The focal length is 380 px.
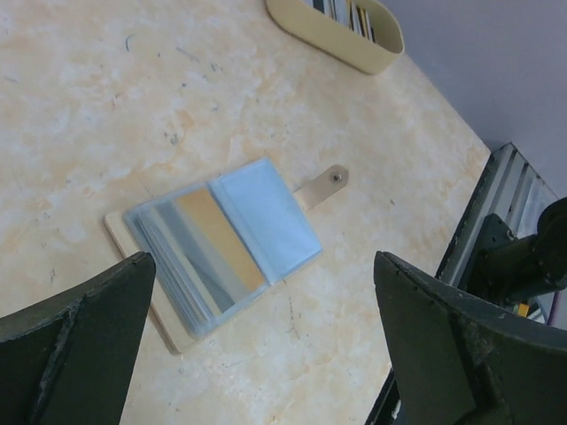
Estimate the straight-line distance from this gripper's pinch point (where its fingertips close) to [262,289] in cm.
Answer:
13.6

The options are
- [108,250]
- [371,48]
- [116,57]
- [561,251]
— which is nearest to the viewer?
[108,250]

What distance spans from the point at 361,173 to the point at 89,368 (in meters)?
0.363

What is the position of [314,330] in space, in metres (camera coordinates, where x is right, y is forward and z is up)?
(0.024, 0.305, -0.094)

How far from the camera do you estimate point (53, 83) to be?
0.888ft

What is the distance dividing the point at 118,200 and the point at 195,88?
0.450 feet

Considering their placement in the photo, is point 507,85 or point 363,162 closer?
point 363,162

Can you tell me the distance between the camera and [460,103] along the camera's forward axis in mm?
675

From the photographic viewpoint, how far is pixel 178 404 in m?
0.230

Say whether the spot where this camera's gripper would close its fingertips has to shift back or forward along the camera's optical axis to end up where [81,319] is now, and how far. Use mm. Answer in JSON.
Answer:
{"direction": "back", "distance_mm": 60}

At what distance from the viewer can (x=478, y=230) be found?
49.3 centimetres

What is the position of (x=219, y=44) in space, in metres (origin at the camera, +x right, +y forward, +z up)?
(-0.065, 0.384, 0.170)

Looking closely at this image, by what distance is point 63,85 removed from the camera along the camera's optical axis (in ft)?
0.900

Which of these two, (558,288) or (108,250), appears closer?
(108,250)

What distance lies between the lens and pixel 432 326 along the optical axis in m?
0.098

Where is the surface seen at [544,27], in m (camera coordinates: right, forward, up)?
(0.372, 0.562, 0.265)

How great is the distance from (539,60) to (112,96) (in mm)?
608

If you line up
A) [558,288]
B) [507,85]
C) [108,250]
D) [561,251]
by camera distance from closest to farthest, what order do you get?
[108,250] < [561,251] < [558,288] < [507,85]

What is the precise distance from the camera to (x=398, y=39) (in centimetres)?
51.9

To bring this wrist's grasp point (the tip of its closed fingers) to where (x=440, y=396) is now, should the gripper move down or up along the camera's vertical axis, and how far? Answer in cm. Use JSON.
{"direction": "down", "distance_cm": 2.5}

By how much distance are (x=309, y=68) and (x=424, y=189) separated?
0.659 ft

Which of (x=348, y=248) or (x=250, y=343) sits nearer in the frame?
(x=250, y=343)

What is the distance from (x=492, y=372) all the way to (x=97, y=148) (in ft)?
0.893

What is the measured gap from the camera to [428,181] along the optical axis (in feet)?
1.591

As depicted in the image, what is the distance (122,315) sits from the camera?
0.114m

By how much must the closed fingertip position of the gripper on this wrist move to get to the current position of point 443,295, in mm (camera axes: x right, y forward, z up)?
(49, -49, -2)

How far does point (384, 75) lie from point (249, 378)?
1.453 ft
